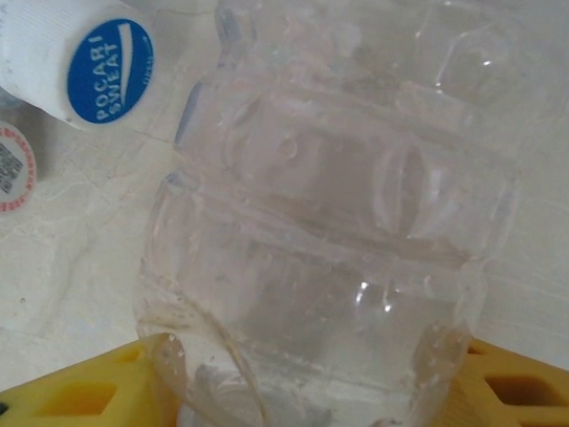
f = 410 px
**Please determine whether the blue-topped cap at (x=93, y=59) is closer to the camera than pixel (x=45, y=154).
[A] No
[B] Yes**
[B]

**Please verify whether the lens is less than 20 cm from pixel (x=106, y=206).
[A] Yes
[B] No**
[A]

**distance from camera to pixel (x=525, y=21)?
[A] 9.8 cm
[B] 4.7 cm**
[A]

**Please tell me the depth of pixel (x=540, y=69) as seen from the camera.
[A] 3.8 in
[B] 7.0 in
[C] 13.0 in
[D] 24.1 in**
[A]

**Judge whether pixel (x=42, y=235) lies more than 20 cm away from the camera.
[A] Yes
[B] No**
[B]

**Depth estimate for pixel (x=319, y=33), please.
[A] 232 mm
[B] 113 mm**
[B]

